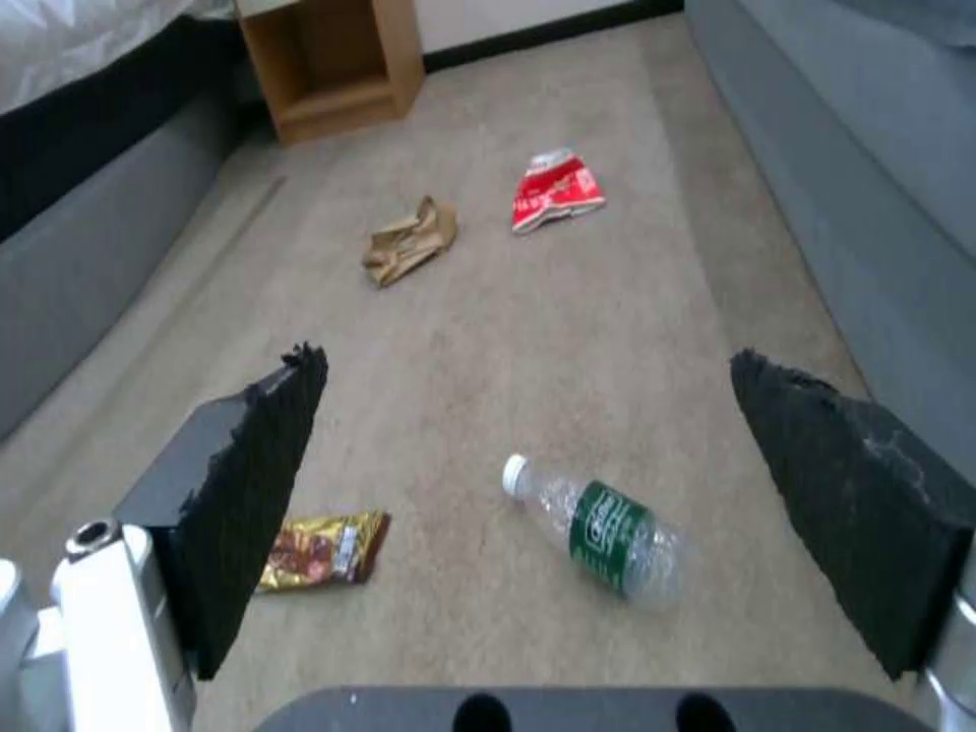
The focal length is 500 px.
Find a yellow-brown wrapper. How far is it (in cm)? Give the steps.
Location: (326, 550)
Endpoints: (321, 518), (327, 584)
Size in the image = √((327 - 321)² + (584 - 518)²) = 66 px
Real size ≈ 6.9 cm
Distance = focal length × real size / size in the image = 500 × 6.9 / 66 = 52.3 cm
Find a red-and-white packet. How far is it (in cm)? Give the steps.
Location: (557, 186)
Endpoints: (515, 199), (591, 173)
Size in the image = √((591 - 515)² + (199 - 173)²) = 80 px
Real size ≈ 14.3 cm
Distance = focal length × real size / size in the image = 500 × 14.3 / 80 = 89.4 cm
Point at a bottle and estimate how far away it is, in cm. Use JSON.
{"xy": [608, 532], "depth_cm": 41.8}
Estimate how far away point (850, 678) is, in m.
0.370
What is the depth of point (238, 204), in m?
1.266
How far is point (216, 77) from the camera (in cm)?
137.3
